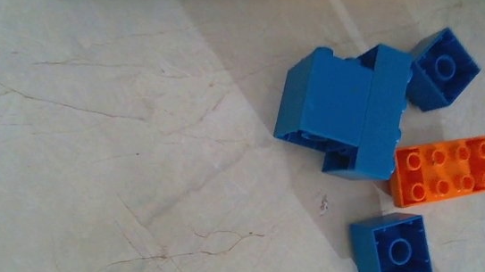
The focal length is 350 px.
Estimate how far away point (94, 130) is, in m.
0.165
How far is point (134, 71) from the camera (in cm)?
17.0
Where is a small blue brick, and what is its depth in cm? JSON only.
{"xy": [388, 243], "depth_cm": 17.5}
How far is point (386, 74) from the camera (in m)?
0.168
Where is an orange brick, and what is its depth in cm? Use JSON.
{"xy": [434, 171], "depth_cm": 18.8}
